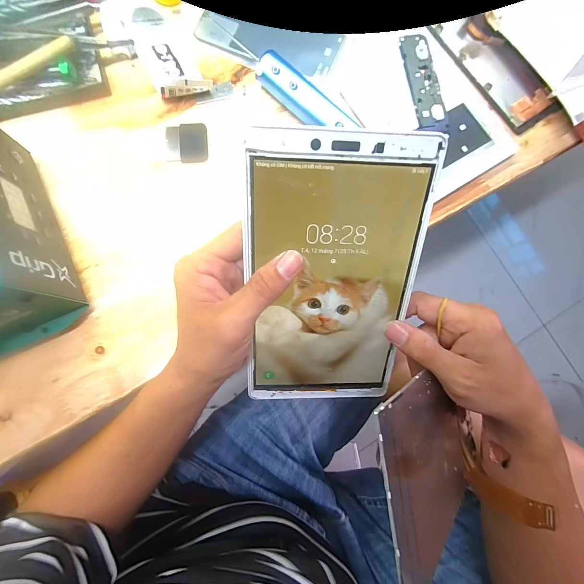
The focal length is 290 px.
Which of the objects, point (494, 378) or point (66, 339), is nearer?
point (494, 378)

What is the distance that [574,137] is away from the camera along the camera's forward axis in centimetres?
30.1

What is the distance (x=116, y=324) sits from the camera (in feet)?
0.82

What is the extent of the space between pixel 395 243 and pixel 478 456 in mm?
227

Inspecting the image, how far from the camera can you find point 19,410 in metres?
0.23

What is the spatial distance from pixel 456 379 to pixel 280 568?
0.23 meters

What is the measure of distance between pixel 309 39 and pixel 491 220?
249.4 centimetres

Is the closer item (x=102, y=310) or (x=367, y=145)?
(x=367, y=145)

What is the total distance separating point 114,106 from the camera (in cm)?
27.7

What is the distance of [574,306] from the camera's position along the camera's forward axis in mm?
987

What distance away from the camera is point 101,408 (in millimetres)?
237

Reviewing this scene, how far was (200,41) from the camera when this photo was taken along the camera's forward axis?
29.0 centimetres

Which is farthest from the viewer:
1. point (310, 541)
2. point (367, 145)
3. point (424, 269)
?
point (424, 269)

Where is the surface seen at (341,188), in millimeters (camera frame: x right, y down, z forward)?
(30, -63, 178)

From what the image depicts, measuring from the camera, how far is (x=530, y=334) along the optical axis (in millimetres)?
975

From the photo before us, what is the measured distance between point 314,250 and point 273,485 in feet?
1.03

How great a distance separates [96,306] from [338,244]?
0.21 meters

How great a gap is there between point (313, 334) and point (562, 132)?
33.7cm

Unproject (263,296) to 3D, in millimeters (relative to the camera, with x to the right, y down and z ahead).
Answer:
(-17, 3, 181)

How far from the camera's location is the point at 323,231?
0.19m

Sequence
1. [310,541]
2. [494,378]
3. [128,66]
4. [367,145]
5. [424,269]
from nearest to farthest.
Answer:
[367,145], [494,378], [128,66], [310,541], [424,269]

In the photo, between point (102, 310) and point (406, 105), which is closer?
point (102, 310)

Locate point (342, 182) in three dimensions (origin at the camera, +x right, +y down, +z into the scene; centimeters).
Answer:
(3.0, -6.6, 17.7)
